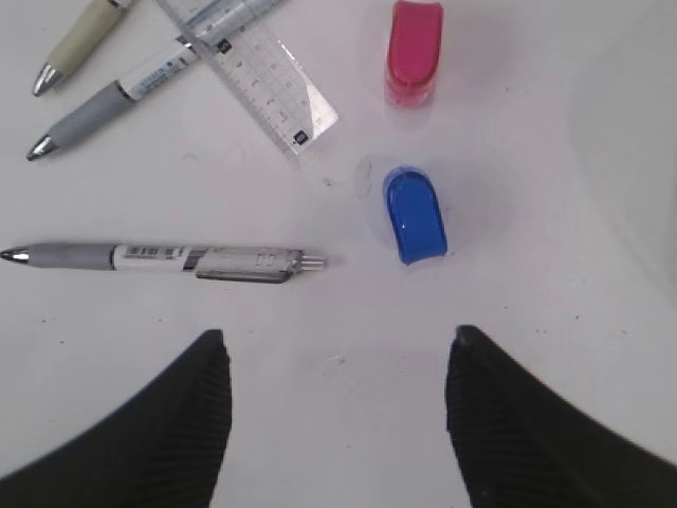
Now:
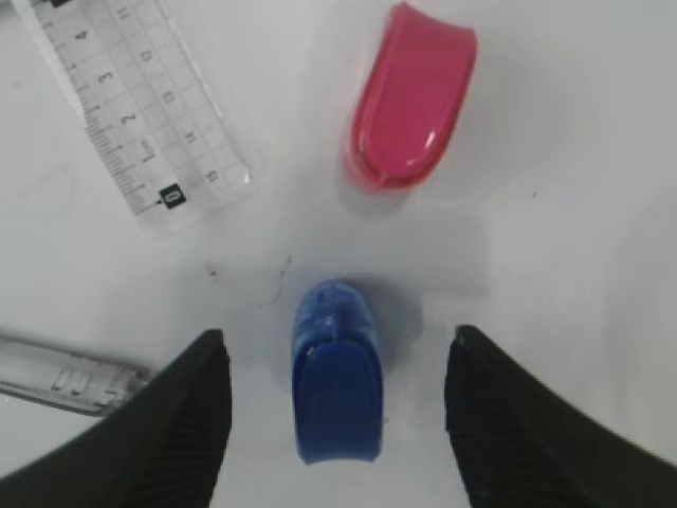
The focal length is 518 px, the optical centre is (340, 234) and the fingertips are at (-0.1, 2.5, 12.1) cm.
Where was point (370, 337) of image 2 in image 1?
[424, 174]
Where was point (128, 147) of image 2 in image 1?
[273, 117]
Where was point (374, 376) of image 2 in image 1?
[431, 194]
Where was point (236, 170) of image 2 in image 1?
[331, 115]
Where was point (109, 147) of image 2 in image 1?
[263, 119]
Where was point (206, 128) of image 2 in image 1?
[311, 95]
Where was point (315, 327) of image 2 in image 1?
[393, 176]
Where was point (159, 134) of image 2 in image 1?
[287, 106]
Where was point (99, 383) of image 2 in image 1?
[280, 259]
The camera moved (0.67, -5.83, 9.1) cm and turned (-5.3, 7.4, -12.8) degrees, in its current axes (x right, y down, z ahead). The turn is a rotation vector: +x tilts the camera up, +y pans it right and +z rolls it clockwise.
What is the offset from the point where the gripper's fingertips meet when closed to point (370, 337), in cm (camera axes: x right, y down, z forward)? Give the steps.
In image 1: (424, 174)
Lens distortion: small
With the camera's turn undone = (424, 174) rotated by (5.3, -7.4, 12.8) degrees = (374, 139)
Shift in y = 139 - 337 = -198 px
Pixels from centre = 139 - 234 = -95 px
Depth = (focal length * move down - pixels from centre * move ahead) / shift = (518 * (-5.83) - (-95) * 9.1) / (-198) = (-3019.94 - (-864.5)) / (-198) = -2155.44 / (-198) = 10.9 cm
Right of the camera = (x - centre x) * depth / focal length = (370 - 340) * 10.9 / 518 = 0.6 cm
Down from the camera = (y - centre y) * depth / focal length = (337 - 234) * 10.9 / 518 = 2.2 cm
From the fingertips = (right, down, depth) - fingertips = (0.6, 2.2, 10.9) - (-0.1, 2.5, 12.1) = (0.7, -0.3, -1.2) cm
Is that point where the fingertips would close? yes
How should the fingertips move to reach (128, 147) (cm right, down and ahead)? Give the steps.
In image 1: (273, 117)
Lens distortion: small
With the camera's turn undone = (273, 117) rotated by (5.3, -7.4, 12.8) degrees = (236, 42)
Shift in x = 236 - 128 = 108 px
Pixels from centre = 236 - 340 = -104 px
Depth = (focal length * move right - pixels from centre * move ahead) / shift = (518 * 0.67 - (-104) * 9.1) / 108 = (347.06 - (-946.4)) / 108 = 1293.46 / 108 = 12.0 cm
Right of the camera = (x - centre x) * depth / focal length = (128 - 340) * 12.0 / 518 = -4.9 cm
Down from the camera = (y - centre y) * depth / focal length = (147 - 234) * 12.0 / 518 = -2.0 cm
From the fingertips = (right, down, depth) - fingertips = (-4.9, -2.0, 12.0) - (-0.1, 2.5, 12.1) = (-4.8, -4.5, -0.1) cm
Is that point where the fingertips would close? no
